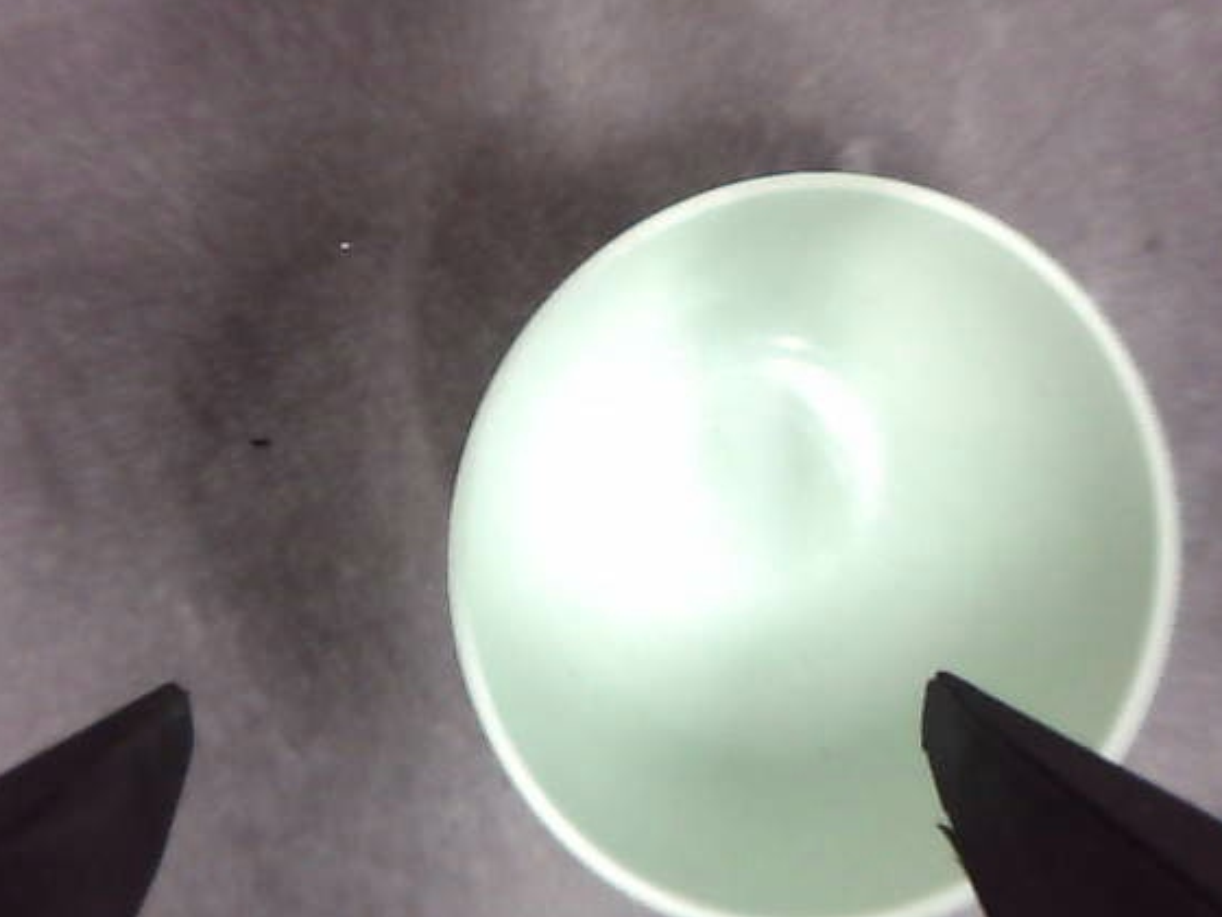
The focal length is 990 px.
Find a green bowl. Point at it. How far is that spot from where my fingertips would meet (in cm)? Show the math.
Where the fingertips would meet: at (569, 706), depth ≈ 12.3 cm
Green bowl: at (812, 544), depth ≈ 23.4 cm
Ahead = object depth − fingertip depth = 23.4 − 12.3 = 11.1 cm
Right of the fingertips ≈ 5.8 cm
Down from the fingertips ≈ -1.2 cm
Total distance = √(ahead² + right² + down²) = √(11.1² + 5.8² + (-1.2)²) = 12.6 cm
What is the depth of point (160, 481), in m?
0.216
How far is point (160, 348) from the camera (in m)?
0.216
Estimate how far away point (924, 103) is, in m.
0.238
